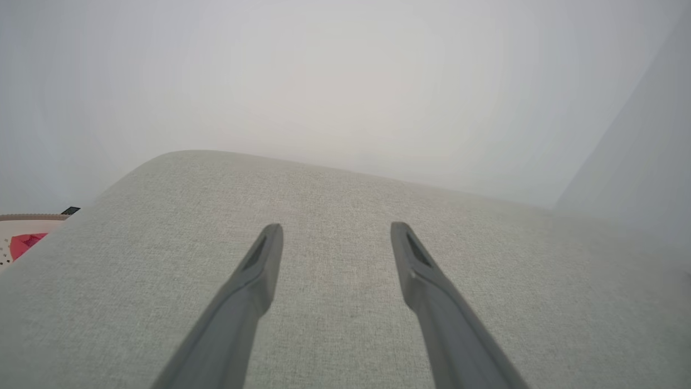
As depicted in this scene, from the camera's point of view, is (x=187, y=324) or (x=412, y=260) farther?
(x=187, y=324)

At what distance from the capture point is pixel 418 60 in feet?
1.84

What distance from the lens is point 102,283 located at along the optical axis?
0.727ft

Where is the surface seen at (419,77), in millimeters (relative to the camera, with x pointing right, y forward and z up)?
(161, 585, 257)

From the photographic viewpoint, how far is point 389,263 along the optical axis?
0.965 ft

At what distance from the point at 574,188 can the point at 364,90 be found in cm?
65.6

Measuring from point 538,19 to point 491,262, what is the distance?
1.691 feet

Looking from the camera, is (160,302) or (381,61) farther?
(381,61)

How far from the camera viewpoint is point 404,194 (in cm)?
42.4

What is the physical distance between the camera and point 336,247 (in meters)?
0.30

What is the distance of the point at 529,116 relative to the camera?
64.0 centimetres

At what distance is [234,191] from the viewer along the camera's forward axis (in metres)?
0.36

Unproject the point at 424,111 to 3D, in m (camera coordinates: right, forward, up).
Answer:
(0.184, 0.632, 0.196)

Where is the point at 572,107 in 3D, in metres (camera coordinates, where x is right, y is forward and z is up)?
(0.536, 0.626, 0.206)

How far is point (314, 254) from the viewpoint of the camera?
28.8 cm

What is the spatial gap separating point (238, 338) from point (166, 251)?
246 millimetres

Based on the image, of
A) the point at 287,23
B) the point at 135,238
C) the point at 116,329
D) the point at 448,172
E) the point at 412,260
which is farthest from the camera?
the point at 448,172

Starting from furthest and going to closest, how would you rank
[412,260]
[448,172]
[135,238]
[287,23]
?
[448,172] > [287,23] > [135,238] > [412,260]

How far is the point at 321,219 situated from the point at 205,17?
48.6cm

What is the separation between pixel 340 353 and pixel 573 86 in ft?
2.44

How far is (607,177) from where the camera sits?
737mm

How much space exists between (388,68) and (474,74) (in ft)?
0.61

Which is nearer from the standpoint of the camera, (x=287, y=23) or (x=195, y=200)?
(x=195, y=200)
